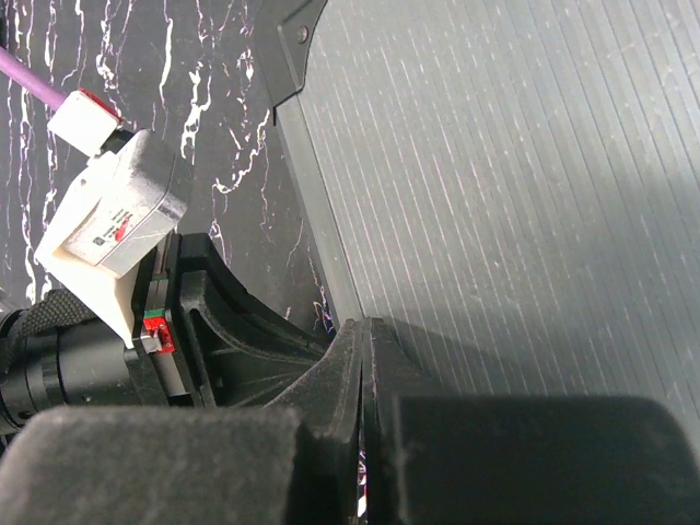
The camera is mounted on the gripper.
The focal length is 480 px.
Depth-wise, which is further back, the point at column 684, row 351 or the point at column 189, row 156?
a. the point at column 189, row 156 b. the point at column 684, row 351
a.
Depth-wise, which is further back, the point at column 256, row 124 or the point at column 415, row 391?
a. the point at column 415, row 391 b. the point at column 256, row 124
b.
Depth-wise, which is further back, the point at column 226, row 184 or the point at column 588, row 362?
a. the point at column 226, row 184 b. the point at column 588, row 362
a.
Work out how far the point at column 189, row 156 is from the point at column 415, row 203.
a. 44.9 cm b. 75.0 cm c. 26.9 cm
c.
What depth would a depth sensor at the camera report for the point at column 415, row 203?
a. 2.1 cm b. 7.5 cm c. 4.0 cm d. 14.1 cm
d.
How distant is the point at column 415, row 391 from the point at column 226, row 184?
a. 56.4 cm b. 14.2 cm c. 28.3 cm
c.
